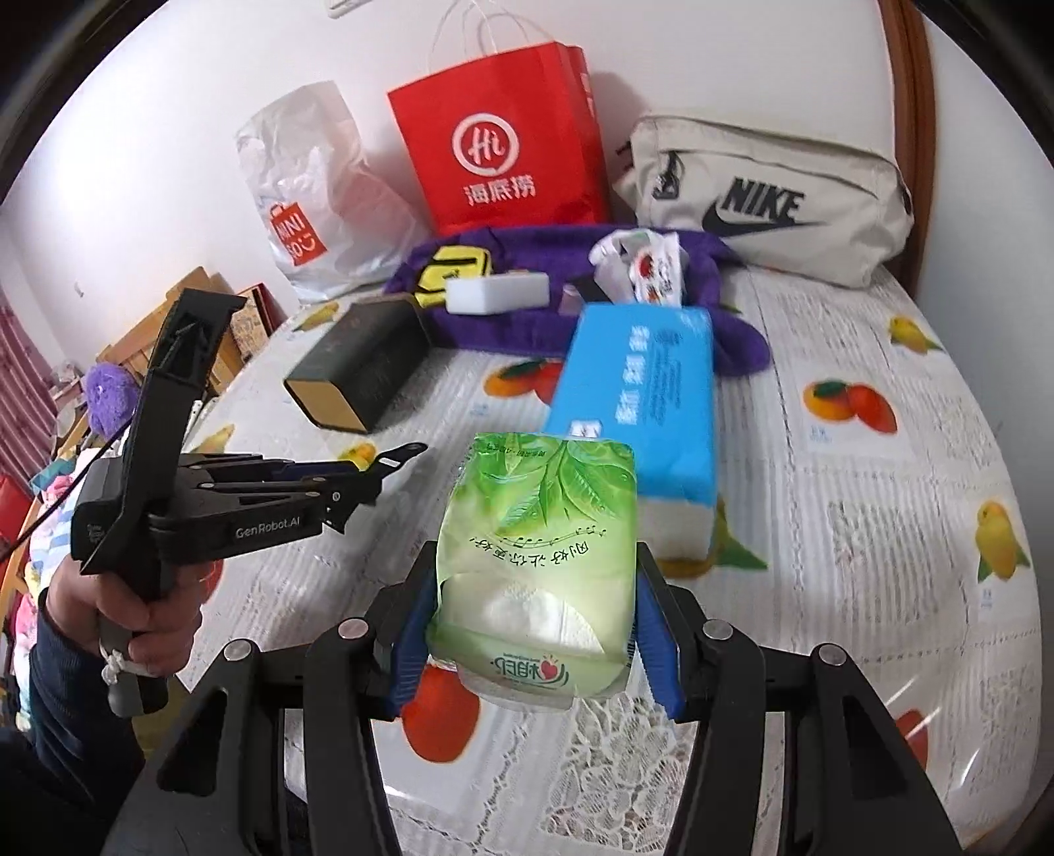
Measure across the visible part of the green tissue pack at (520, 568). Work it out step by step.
Physical size ≈ 5.3 cm
Edges: (436, 561), (635, 579)
Size in pixels = √((635 - 436)² + (579 - 561)²) = 200 px
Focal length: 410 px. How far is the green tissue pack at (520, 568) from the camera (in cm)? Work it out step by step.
Distance = focal length × physical size / size in pixels = 410 × 5.3 / 200 = 10.9 cm
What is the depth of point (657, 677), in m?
0.075
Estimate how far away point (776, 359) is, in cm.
27.4
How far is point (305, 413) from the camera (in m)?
0.328
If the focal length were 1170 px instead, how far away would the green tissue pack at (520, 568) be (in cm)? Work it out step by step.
Distance = focal length × physical size / size in pixels = 1170 × 5.3 / 200 = 31.0 cm
